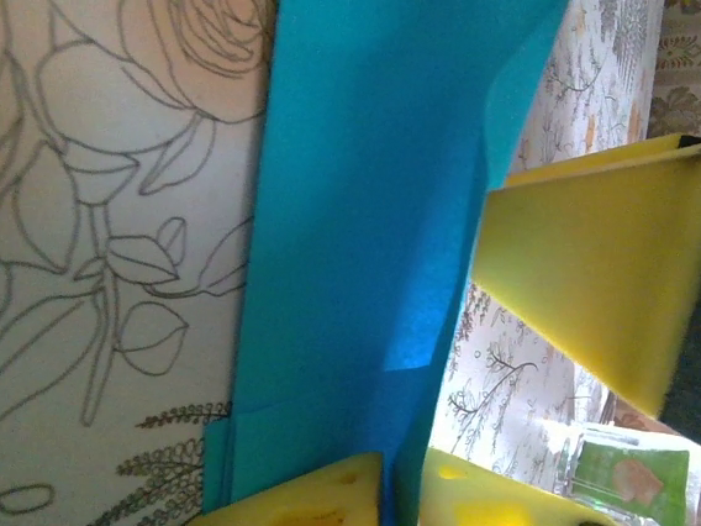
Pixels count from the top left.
need to line up on the creased teal paper at (400, 98), how much each way
0.0 cm to the right / 6.6 cm up.
How far forward must the end effector still travel before its fingertips draw level with the creased teal paper at (400, 98)?
Roughly 2.8 cm.
